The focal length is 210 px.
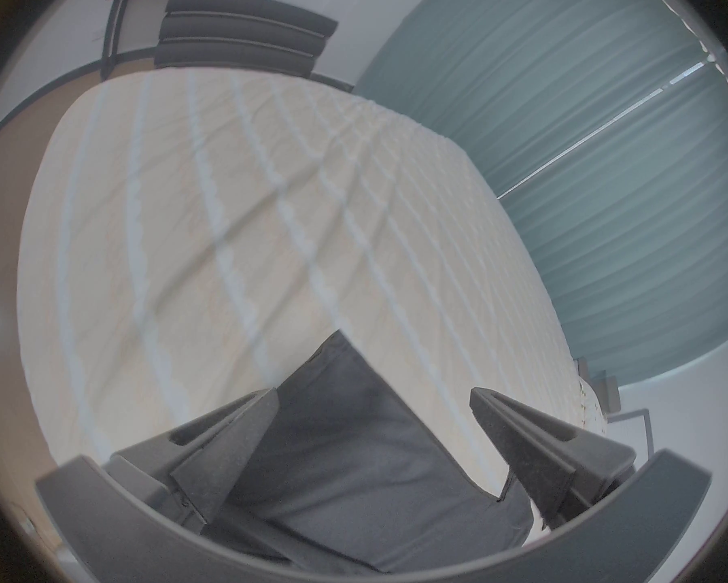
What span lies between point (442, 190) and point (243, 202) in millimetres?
463

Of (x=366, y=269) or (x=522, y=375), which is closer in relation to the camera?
(x=366, y=269)

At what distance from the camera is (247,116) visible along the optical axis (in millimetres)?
233

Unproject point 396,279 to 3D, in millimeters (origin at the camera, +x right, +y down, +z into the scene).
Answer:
(41, -15, 268)

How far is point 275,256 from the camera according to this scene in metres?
0.19

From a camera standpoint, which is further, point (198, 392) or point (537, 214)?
point (537, 214)

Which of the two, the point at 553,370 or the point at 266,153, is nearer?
the point at 266,153

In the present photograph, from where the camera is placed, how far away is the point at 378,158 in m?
0.37

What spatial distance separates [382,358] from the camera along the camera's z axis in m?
0.21

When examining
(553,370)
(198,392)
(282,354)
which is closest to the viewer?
(198,392)

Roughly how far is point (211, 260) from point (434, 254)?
0.31 meters

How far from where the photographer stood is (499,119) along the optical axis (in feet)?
3.04

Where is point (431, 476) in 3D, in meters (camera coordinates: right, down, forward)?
(0.073, 0.207, 0.181)

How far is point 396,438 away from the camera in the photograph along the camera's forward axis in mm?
179

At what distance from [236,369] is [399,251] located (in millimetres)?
241

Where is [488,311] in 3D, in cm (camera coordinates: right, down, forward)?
(24.9, 4.0, 38.0)

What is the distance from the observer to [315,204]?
23.9 centimetres

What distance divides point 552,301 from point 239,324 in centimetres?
169.0

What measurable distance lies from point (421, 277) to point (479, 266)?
0.22m

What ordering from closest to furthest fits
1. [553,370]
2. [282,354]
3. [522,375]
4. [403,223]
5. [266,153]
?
1. [282,354]
2. [266,153]
3. [403,223]
4. [522,375]
5. [553,370]

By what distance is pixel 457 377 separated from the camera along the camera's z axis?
0.27 meters

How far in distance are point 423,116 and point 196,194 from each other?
69.78 inches

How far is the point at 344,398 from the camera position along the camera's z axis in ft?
0.56
